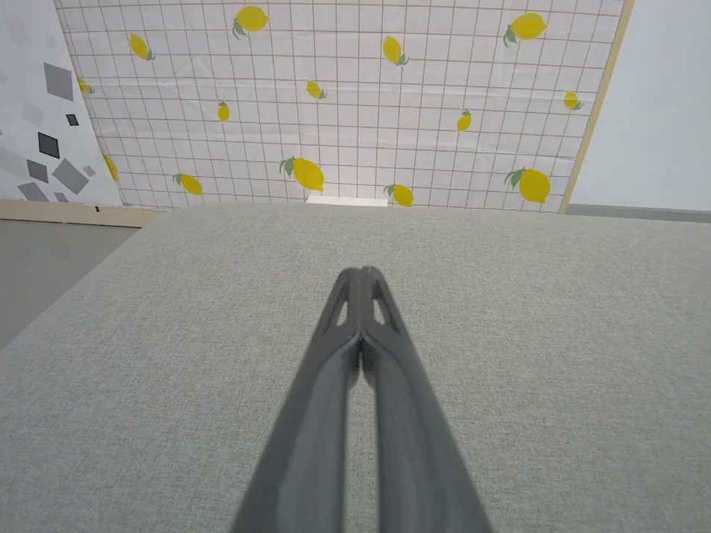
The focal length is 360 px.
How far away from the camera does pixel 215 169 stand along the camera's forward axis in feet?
3.186

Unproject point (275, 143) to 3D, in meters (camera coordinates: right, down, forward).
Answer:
(-0.204, -0.315, 0.919)

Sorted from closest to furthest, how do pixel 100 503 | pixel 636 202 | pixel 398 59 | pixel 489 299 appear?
pixel 100 503 → pixel 489 299 → pixel 398 59 → pixel 636 202

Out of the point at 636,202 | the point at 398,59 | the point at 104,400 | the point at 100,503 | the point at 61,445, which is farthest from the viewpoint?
the point at 636,202

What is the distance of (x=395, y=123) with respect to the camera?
0.867 metres

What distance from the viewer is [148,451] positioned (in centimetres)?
21.4

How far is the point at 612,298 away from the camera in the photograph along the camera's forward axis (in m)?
0.302

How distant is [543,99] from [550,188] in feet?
0.736

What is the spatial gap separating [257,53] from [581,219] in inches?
29.37

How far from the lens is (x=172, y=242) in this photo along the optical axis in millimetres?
409

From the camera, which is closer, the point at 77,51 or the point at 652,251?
the point at 652,251

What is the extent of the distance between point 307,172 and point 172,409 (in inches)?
31.40

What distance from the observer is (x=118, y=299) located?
0.326 meters

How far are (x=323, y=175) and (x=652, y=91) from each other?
89.8 cm

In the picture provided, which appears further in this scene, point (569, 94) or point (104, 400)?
point (569, 94)

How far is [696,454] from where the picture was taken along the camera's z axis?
0.199 m

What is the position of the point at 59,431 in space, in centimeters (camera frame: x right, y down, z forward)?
(-18.6, 10.4, 22.2)

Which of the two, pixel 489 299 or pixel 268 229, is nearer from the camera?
pixel 489 299

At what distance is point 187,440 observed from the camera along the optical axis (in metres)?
0.220

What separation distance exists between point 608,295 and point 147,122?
40.99 inches

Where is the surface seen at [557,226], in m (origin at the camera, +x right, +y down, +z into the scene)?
(0.227, -0.046, 0.411)

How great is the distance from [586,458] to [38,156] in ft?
4.476

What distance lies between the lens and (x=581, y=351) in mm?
259
